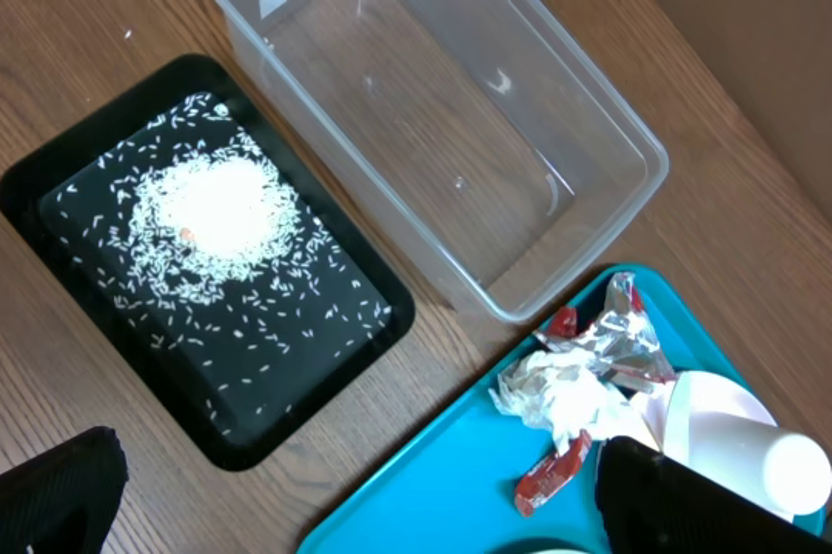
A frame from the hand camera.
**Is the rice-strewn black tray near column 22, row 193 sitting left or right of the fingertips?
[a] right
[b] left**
[b] left

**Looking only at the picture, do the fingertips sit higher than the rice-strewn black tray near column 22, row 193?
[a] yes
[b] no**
[b] no

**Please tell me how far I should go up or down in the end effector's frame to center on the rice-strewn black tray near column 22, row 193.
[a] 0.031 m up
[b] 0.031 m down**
[b] 0.031 m down

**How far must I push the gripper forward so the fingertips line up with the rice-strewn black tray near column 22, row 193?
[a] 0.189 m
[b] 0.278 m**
[b] 0.278 m

